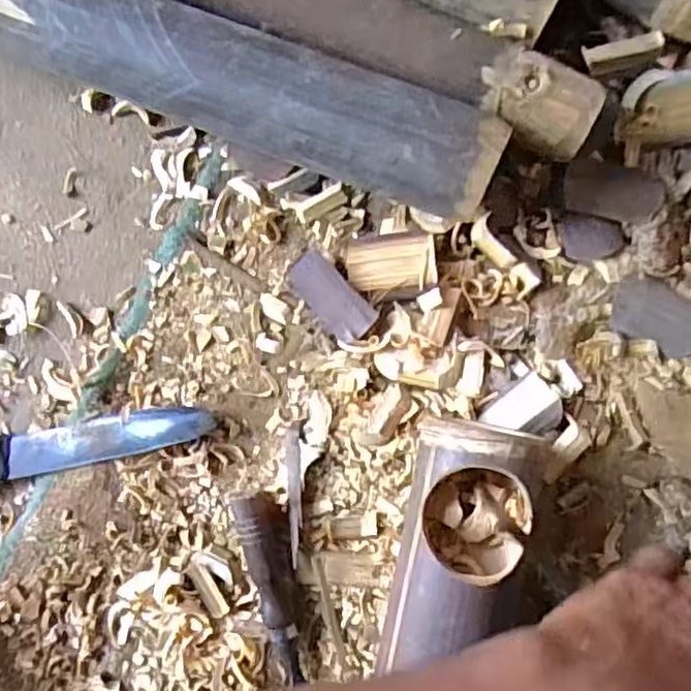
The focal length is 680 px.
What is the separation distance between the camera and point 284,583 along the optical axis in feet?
1.536

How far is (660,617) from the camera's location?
11.43 inches

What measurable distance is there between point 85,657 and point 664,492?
43.9cm

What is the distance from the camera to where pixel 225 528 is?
0.487m

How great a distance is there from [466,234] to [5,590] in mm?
427

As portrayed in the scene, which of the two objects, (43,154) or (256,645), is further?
(43,154)

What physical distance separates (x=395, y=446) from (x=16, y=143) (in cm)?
36.9

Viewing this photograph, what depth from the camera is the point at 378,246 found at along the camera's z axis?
50.1 cm

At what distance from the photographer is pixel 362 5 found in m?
0.460

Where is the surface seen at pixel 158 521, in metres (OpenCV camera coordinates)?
(-0.141, 0.132, 0.481)

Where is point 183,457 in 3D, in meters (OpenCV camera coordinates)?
(-0.123, 0.085, 0.488)

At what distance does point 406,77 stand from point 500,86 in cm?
6.0

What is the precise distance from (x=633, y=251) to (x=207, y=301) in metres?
0.304

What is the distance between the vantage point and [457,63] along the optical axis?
0.455 meters

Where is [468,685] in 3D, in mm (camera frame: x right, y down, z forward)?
(45, 129, 246)

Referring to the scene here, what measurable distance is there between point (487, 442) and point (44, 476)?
0.318m

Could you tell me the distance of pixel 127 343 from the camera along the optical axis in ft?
1.636

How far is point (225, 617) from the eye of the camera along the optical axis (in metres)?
0.472

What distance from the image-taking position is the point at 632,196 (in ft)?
1.657
